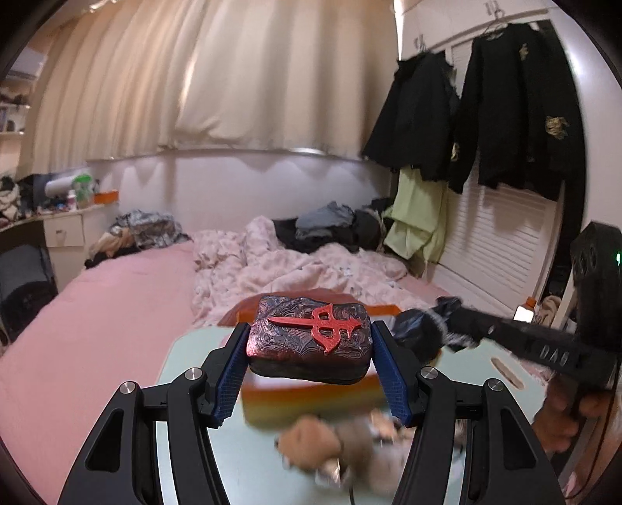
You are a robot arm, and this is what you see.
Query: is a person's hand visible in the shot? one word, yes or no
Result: Yes
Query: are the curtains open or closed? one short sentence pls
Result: The curtains are closed.
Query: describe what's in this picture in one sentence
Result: A black gripper with blue pads holds a dark, textured block with a red symbol over a pale table, in a bedroom with a pink bed, a rumpled blanket and clothes hanging by a closet.
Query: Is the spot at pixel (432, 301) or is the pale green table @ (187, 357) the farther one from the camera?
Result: Looks like the spot at pixel (432, 301).
